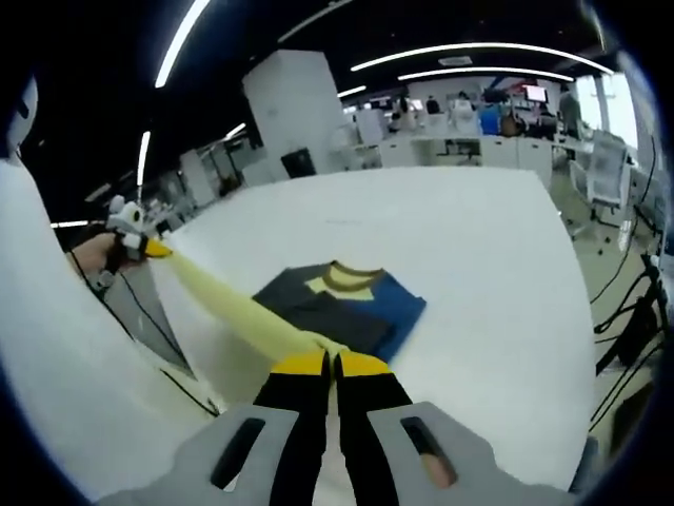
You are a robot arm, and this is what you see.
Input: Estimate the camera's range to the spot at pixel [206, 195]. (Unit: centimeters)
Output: 582.6
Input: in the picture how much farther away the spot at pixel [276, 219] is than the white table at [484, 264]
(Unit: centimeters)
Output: 56.0
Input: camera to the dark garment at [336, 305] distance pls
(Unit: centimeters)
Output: 38.5
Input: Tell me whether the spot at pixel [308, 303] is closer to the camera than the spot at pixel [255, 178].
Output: Yep.
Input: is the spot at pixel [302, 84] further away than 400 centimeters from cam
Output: Nope.
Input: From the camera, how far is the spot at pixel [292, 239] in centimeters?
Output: 69.2
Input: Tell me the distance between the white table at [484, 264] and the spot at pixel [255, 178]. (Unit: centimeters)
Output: 231.9
